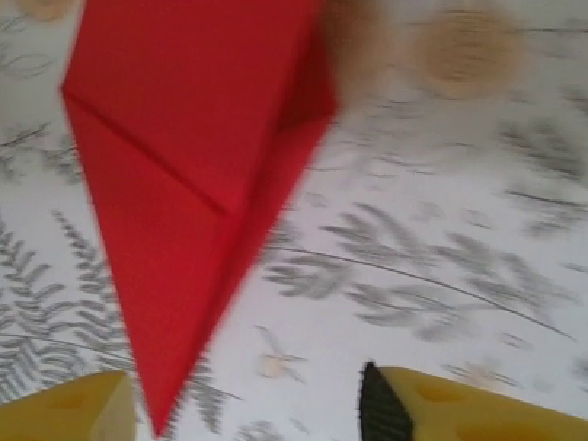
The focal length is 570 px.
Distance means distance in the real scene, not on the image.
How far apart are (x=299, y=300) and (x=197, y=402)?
0.054m

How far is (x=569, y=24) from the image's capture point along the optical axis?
0.525 ft

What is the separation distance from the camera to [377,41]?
17.2 cm

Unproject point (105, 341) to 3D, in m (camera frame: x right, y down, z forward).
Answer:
(-0.070, 0.045, 0.208)

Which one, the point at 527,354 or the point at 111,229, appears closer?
the point at 527,354

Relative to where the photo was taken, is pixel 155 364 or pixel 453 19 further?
pixel 155 364

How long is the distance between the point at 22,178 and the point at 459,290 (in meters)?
0.161

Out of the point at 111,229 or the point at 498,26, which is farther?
the point at 111,229

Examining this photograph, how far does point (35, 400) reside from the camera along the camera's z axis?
0.077 meters

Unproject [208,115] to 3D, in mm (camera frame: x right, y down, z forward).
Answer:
(-25, -30, 161)

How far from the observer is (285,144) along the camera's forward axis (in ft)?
0.595

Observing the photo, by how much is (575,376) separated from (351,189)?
83 millimetres

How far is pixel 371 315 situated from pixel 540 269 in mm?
51

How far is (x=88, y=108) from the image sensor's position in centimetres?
19.1

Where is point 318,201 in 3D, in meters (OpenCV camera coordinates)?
(0.007, -0.006, 0.183)

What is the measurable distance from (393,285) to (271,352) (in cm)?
4.7

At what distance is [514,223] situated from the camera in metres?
0.170

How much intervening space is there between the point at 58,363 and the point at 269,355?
0.085 meters

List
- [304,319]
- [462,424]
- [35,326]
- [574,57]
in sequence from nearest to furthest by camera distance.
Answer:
[462,424], [574,57], [304,319], [35,326]

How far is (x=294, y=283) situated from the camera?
188 millimetres

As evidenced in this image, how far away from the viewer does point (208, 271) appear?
0.173 meters

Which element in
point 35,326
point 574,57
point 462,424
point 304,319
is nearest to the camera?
point 462,424

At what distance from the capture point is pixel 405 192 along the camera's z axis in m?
0.176
